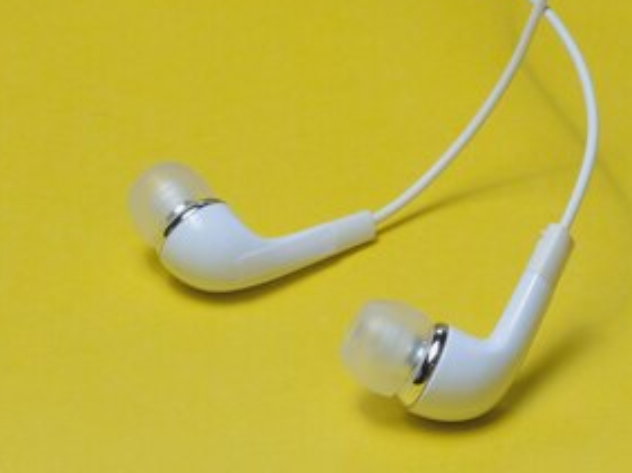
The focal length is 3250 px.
| distance between the white earbud at [224, 235] and the spot at pixel [94, 387] (centimeters) | 2.9 |
| the spot at pixel [179, 440] range from camera (centimeters) | 41.8 |
| depth to the earbud silicone tip at [387, 344] (centimeters) | 41.5 |
| the spot at pixel [179, 440] to the earbud silicone tip at [387, 344] straight line (centimeters) | 3.0 |
